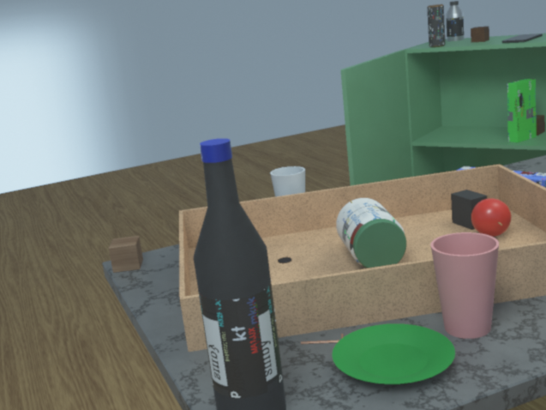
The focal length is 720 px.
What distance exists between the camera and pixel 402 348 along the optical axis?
2.851 ft

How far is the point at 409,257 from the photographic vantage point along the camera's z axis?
1.145 metres

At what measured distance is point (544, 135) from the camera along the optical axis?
2370 mm

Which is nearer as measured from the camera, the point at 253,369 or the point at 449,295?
the point at 253,369

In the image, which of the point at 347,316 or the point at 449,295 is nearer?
the point at 449,295

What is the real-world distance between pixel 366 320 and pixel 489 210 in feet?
1.126

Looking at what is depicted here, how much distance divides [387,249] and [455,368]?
0.963ft

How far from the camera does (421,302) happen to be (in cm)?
95.2

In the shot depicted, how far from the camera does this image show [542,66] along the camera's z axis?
2.430 metres

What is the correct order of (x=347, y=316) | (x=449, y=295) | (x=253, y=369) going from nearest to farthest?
(x=253, y=369), (x=449, y=295), (x=347, y=316)

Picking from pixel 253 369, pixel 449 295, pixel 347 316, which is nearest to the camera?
pixel 253 369

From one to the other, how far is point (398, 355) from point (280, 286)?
0.171 metres

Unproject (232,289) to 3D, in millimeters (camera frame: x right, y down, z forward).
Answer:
(-39, 83, 700)

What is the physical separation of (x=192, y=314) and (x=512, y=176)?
2.198 feet

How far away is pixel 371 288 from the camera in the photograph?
0.937m

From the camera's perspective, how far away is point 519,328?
0.893 m

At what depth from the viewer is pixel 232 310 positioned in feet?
2.317

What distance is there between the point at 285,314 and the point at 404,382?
0.206 metres

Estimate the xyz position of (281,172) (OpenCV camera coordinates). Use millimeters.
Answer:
(16, -62, 1371)

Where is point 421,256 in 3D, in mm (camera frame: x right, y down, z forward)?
(236, 82, 1143)

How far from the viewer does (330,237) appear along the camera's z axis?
1.278 meters

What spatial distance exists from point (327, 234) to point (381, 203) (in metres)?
0.123
